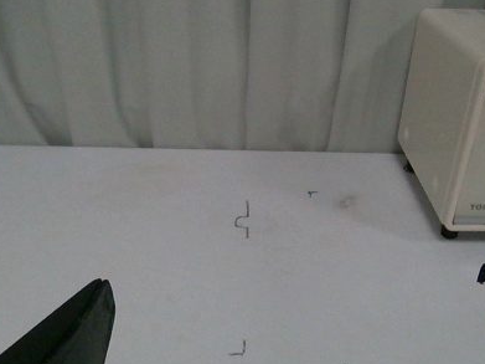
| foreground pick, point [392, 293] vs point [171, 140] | Point [392, 293] |
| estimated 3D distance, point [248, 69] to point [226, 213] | 7.2 inches |
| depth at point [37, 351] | 3.1 inches |
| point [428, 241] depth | 20.9 inches |
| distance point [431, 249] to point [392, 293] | 3.4 inches |
